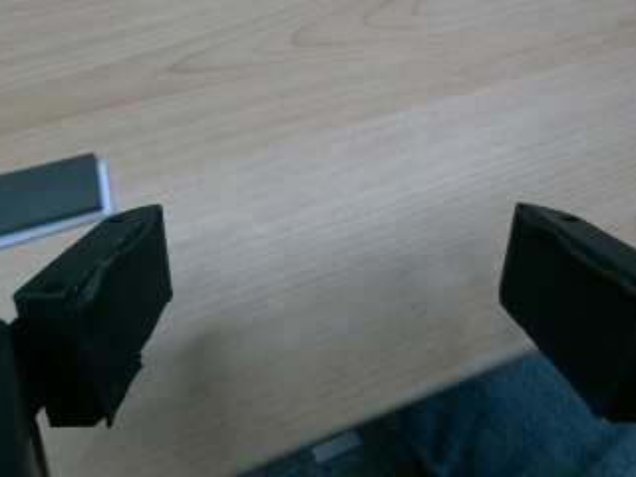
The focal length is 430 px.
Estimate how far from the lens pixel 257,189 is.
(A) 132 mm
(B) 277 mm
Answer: A
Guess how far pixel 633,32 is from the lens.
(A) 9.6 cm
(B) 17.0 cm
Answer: B
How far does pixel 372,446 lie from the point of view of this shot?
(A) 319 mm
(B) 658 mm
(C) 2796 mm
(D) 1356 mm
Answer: B
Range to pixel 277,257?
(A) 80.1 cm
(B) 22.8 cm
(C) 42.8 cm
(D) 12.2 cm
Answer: D
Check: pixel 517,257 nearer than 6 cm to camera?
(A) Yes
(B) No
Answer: B
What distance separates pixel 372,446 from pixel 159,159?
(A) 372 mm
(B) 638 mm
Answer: B
